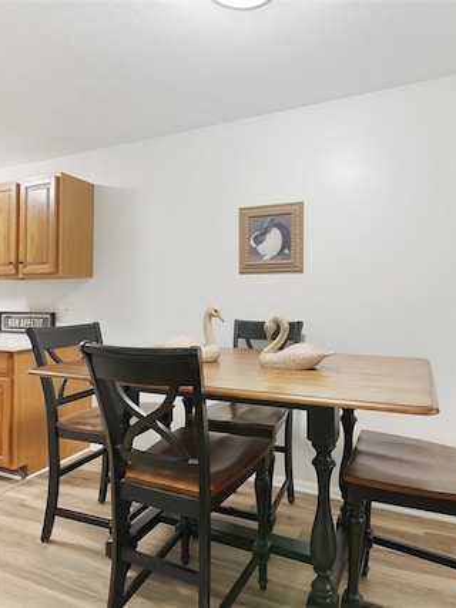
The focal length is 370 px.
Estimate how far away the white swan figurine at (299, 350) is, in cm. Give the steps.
Endpoints: (259, 354), (331, 354)
True span ~ 29.5 cm
Span in the image = 331 - 259 = 72 px
Depth = focal length * true span / span in the image = 370 * 29.5 / 72 = 151.6 cm
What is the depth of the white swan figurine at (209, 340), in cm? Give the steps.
Endpoints: (157, 345), (217, 345)
True span ~ 28.5 cm
Span in the image = 217 - 157 = 60 px
Depth = focal length * true span / span in the image = 370 * 28.5 / 60 = 175.8 cm
